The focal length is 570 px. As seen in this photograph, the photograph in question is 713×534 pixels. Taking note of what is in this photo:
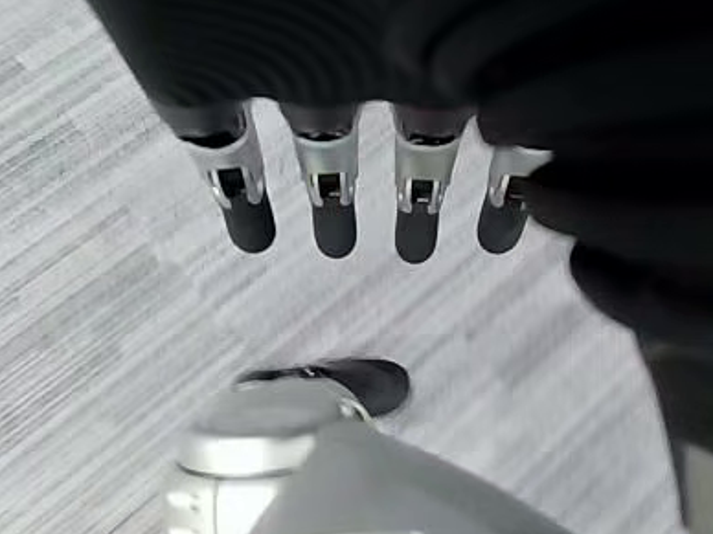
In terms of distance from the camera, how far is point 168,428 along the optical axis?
63.8cm

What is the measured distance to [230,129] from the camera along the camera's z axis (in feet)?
0.445

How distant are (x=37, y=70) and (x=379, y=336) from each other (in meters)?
0.559

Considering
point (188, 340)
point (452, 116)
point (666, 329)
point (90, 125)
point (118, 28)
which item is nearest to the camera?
point (666, 329)

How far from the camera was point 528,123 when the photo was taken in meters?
0.065

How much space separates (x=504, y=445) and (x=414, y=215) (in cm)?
50.2

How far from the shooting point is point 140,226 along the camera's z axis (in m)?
0.726

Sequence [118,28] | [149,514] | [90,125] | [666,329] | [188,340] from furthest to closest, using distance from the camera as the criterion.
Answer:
[90,125] > [188,340] > [149,514] > [118,28] > [666,329]

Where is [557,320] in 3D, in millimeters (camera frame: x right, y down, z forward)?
(245, 64, 675)

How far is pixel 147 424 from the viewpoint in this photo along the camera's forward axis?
64.0 cm

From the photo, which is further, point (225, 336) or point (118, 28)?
point (225, 336)

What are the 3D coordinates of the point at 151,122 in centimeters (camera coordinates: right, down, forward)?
(-25.5, -17.9, 77.9)

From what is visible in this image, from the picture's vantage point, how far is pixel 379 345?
2.186 feet

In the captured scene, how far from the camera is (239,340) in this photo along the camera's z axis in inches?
26.48

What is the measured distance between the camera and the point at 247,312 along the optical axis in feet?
2.245

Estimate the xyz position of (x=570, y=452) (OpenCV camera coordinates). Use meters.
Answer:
(0.245, 0.212, 0.618)

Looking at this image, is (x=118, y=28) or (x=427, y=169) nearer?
(x=118, y=28)

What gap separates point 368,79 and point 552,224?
37mm

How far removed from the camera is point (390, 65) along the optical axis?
84mm

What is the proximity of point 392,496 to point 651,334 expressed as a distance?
134 mm

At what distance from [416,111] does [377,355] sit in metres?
0.553

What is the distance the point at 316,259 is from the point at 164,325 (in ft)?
0.628

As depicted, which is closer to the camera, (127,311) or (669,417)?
(669,417)
